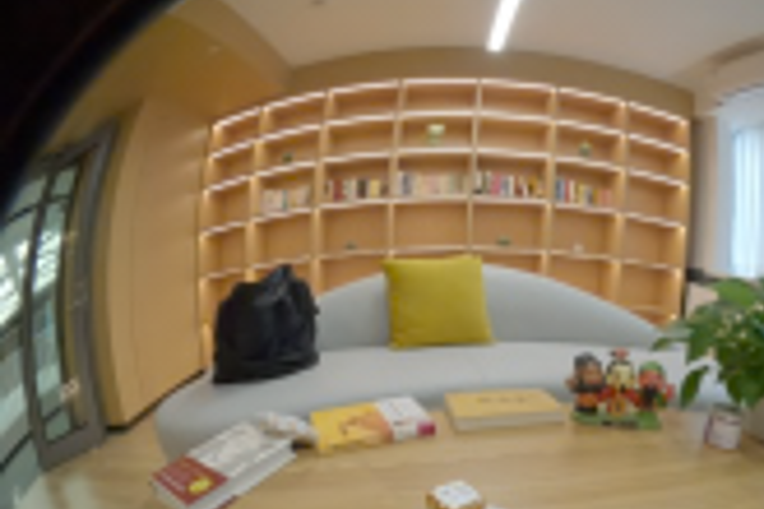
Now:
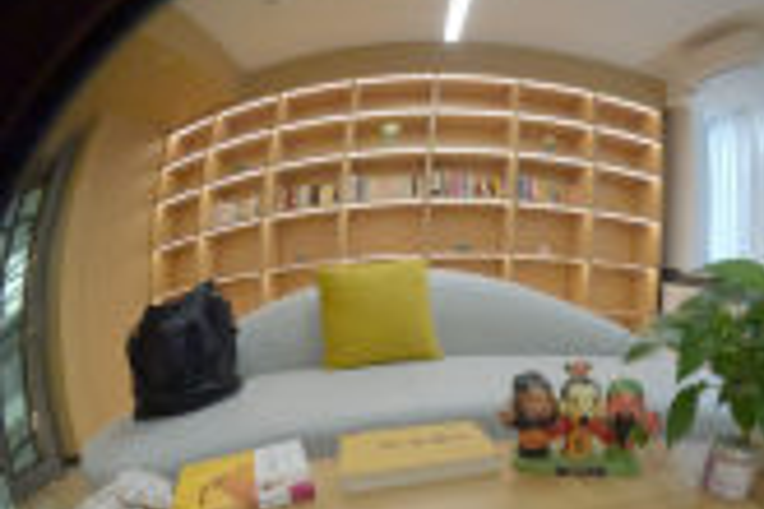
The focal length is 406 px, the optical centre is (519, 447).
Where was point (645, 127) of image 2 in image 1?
[675, 135]
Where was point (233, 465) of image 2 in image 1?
[360, 410]
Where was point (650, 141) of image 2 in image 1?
[679, 150]
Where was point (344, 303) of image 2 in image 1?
[410, 290]
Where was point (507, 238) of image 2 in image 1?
[544, 235]
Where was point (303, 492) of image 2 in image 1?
[427, 428]
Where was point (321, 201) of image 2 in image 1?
[369, 194]
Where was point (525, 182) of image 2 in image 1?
[562, 184]
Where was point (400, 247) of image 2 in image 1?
[444, 240]
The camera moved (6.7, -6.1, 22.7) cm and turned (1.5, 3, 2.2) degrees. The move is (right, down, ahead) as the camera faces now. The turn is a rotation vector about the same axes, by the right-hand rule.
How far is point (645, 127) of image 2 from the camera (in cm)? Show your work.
In image 1: (675, 135)
Lens distortion: too large to triangulate
Estimated depth ≈ 232.9 cm
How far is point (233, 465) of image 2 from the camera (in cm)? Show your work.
In image 1: (360, 410)
Lens distortion: too large to triangulate
Estimated depth ≈ 45.7 cm
